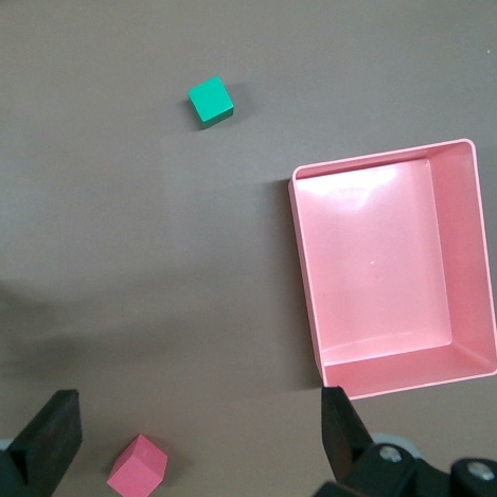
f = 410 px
How wide must the gripper open to fit around the green cube at pixel 210,99, in m? Use a full sentence.
The width of the green cube at pixel 210,99 is 0.047 meters.

In three-dimensional space, how far apart are the green cube at pixel 210,99 and the pink bin at pixel 389,224, in m? Reply in plain English.
Straight-line distance, the green cube at pixel 210,99 to the pink bin at pixel 389,224: 0.327 meters.

Camera distance of the green cube at pixel 210,99, in m? Use a full sentence.
In this image, the depth of the green cube at pixel 210,99 is roughly 0.569 meters.

